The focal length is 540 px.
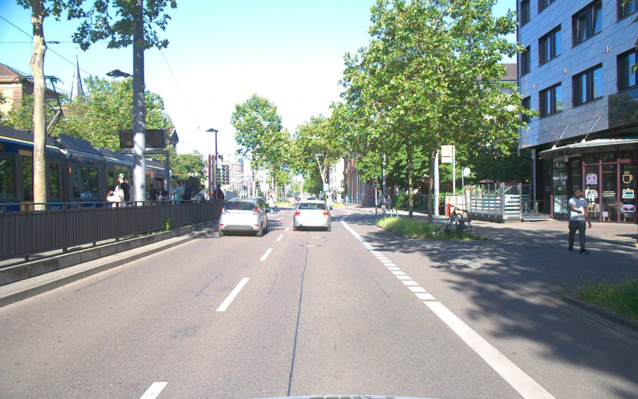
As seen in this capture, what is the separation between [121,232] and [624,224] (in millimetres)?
20375

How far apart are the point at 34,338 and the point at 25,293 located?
2.41 metres

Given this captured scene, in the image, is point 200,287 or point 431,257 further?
point 431,257

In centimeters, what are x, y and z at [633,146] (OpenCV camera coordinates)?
(1326, -204, 2301)

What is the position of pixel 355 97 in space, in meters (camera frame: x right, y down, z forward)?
(1.63, -4.89, 28.01)

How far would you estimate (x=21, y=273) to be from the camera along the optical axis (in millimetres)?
8611

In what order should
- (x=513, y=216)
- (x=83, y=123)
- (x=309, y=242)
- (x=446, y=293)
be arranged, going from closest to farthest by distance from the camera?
(x=446, y=293) < (x=309, y=242) < (x=513, y=216) < (x=83, y=123)

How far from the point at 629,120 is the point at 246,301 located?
2129 cm

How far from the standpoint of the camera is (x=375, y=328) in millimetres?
6556

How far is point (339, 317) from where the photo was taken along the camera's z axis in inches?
280

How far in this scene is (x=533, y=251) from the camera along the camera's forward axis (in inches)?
575

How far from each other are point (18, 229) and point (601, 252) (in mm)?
13428

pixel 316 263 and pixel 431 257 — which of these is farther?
pixel 431 257

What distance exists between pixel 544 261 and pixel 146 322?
9488 millimetres

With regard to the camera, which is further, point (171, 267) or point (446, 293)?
point (171, 267)

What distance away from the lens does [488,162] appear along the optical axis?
68957mm

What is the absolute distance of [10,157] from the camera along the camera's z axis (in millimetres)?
15337

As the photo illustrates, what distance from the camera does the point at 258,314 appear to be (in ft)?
23.6

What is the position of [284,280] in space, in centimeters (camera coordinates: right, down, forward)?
(-77, 153, 1025)

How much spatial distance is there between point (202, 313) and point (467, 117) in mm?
17321

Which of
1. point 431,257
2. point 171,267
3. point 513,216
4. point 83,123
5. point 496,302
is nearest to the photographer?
point 496,302

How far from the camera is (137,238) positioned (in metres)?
14.8

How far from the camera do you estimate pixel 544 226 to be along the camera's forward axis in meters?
24.3
